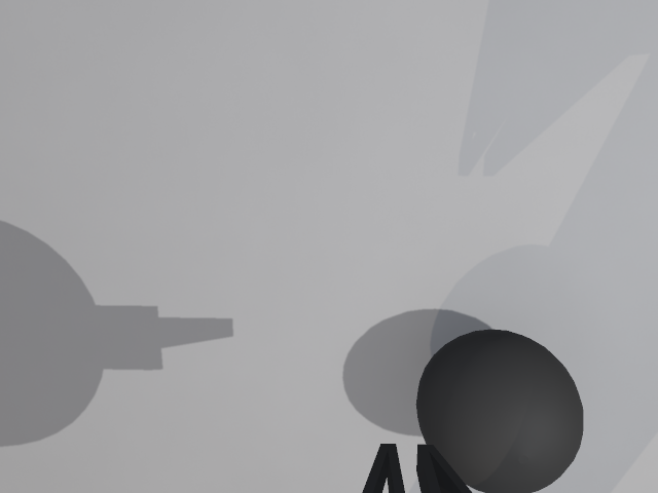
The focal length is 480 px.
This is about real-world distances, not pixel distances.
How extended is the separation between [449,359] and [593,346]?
7.4 centimetres

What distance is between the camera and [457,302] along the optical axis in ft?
0.646

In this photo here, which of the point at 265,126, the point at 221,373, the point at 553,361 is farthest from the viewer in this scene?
the point at 221,373

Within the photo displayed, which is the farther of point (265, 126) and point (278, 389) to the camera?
point (278, 389)

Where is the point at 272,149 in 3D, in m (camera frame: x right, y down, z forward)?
(-0.022, -0.037, 0.186)

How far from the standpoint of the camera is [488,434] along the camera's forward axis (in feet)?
0.491

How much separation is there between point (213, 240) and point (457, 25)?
0.122 meters

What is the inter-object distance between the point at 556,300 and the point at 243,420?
142 millimetres

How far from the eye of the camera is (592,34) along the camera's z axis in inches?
6.79

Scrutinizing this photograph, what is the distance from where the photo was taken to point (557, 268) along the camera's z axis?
19.2cm

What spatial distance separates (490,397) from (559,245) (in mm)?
73

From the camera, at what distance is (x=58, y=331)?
206mm

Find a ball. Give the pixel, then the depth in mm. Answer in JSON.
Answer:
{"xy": [501, 411], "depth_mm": 149}

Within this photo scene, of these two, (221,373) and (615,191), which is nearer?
(615,191)

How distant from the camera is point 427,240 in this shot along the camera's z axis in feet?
0.628

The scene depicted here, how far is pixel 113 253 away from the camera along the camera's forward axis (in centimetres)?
19.7

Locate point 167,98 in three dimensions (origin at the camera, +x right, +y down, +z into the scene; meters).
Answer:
(-0.061, -0.056, 0.183)

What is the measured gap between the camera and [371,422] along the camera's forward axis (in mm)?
211
